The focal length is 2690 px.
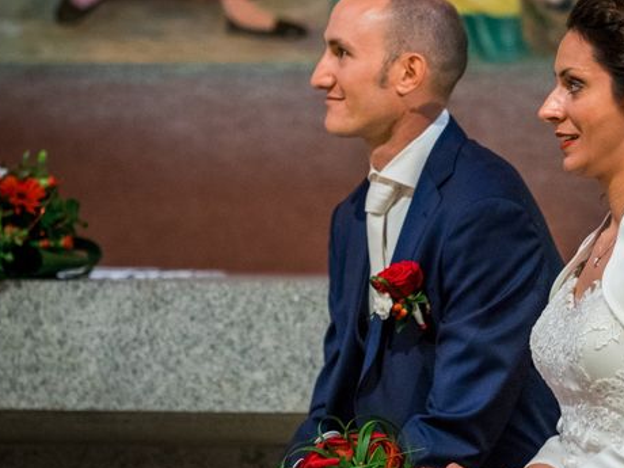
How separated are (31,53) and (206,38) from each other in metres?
0.72

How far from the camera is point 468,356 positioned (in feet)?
19.9

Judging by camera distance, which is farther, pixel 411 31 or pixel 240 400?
pixel 240 400

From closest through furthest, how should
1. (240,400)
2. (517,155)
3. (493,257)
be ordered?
(493,257)
(240,400)
(517,155)

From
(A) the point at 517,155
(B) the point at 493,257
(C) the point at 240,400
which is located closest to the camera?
(B) the point at 493,257

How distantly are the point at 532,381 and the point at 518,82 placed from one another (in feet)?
12.5

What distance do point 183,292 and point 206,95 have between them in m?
1.91

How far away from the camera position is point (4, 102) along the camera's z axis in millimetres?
10604

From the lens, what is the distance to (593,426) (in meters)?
4.93

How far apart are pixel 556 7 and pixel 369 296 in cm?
365

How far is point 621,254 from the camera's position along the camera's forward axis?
4836mm

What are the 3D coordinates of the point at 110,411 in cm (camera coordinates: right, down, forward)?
(-64, 57, 861)

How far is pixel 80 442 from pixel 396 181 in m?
3.45

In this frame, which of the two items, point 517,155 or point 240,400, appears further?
point 517,155

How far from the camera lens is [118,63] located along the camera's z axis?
10.5 m

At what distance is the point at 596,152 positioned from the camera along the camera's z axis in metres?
5.01

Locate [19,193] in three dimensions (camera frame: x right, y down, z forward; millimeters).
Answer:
(-936, -130, 8618)

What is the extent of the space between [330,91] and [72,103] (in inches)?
154

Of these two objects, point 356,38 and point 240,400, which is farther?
point 240,400

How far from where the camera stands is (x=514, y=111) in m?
10.1

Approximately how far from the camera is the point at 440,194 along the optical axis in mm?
6474

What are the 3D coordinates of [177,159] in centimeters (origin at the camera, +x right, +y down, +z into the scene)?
(-52, -29, 1042)

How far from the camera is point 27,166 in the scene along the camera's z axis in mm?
9843
